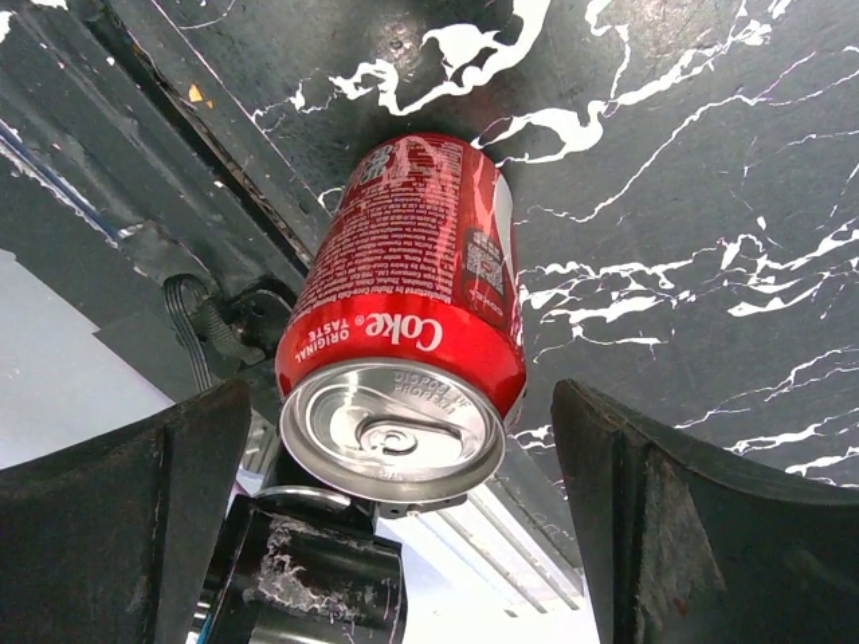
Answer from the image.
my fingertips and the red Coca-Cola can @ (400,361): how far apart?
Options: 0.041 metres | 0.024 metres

0.041 metres

